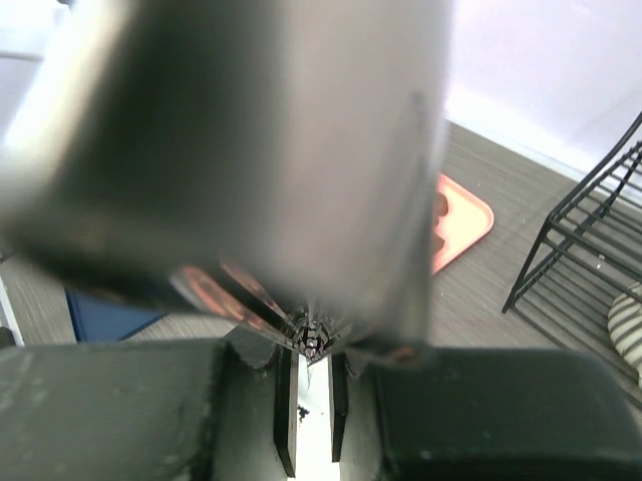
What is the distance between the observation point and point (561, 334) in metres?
0.420

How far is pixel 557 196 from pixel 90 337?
0.651 metres

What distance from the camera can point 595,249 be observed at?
308 millimetres

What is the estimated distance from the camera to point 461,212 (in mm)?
538

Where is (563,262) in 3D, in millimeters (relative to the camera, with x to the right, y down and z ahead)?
(287, 26, 464)

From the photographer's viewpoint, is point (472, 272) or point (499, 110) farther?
point (499, 110)

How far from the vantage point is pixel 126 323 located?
0.515 metres

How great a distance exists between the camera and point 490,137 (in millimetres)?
617

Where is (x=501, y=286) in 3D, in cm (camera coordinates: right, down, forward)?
(21.3, 5.5, 46.6)

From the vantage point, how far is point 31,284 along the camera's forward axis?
1.910 ft

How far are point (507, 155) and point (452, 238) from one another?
0.594 ft

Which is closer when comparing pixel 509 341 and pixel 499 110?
pixel 509 341

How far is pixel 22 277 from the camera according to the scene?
593mm

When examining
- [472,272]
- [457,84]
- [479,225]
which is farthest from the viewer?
[457,84]

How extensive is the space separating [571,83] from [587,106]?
0.119 feet

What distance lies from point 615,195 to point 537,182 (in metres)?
0.101

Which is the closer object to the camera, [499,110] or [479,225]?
[479,225]

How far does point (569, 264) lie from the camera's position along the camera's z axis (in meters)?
0.465

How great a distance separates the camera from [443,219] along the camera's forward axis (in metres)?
0.535

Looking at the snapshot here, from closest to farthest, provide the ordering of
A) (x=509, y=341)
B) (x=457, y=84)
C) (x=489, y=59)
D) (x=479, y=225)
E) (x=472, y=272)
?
(x=509, y=341), (x=472, y=272), (x=479, y=225), (x=489, y=59), (x=457, y=84)

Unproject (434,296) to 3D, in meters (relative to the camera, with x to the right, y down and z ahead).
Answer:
(0.135, 0.067, 0.471)

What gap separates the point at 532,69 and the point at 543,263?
27.9 cm

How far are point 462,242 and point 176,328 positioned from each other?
0.385 metres
